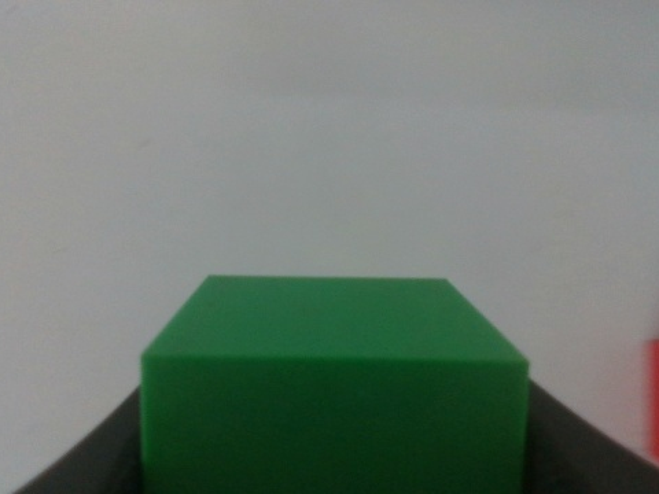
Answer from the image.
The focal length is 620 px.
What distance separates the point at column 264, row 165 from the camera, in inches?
I'd estimate 11 inches.
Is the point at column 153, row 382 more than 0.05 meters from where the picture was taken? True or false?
true
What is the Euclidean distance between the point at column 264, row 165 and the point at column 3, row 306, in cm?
About 13 centimeters, straight-line.
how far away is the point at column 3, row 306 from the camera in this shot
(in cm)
I'd say 26 centimeters.
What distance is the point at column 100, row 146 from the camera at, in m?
Roughly 0.27 meters.
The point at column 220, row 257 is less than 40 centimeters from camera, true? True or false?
true
